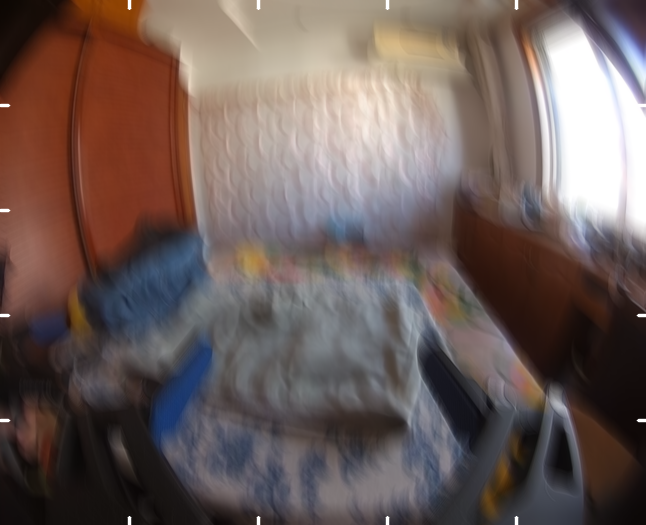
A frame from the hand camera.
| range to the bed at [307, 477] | 0.159 metres |
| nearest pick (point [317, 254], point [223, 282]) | Point [223, 282] |
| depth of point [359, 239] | 2.021 metres |
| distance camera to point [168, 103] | 1.014 metres |
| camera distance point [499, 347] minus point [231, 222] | -1.710 metres |
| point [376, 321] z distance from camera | 0.356 metres |
